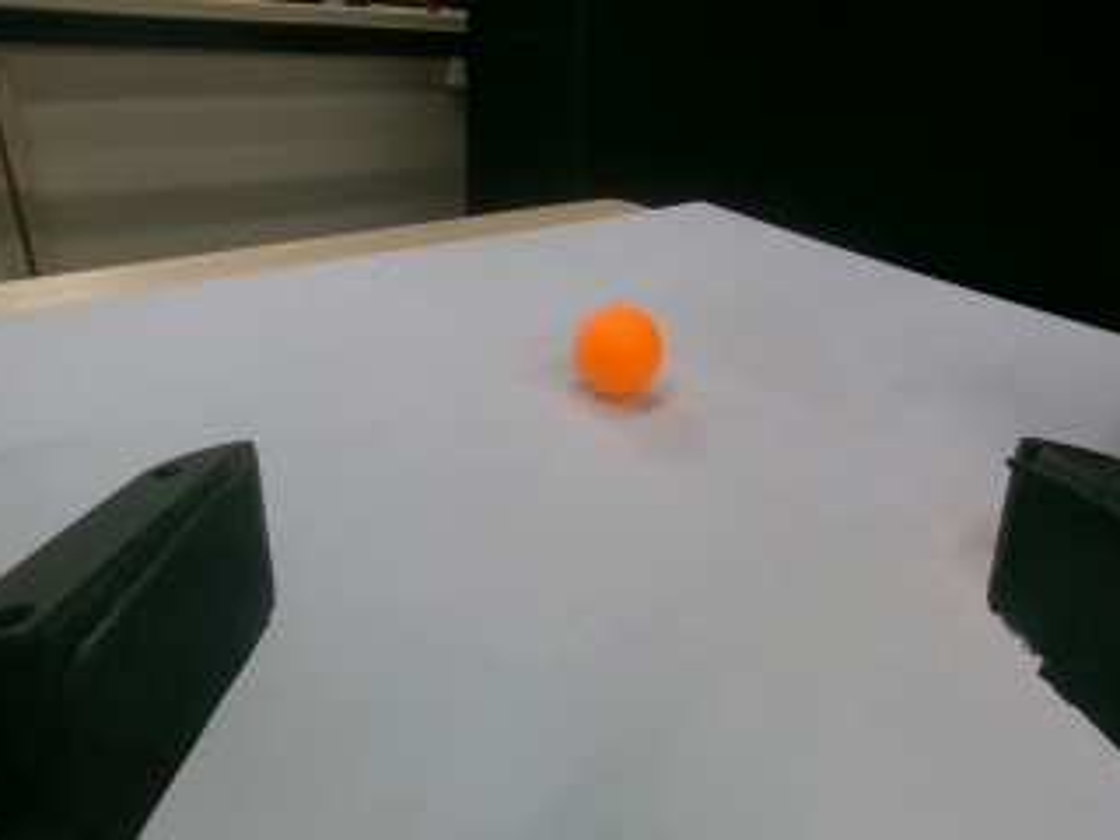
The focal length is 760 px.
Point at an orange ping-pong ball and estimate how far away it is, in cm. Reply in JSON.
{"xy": [617, 341], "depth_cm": 32.7}
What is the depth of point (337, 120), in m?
1.613
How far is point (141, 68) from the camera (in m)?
1.328
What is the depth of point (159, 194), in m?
1.432
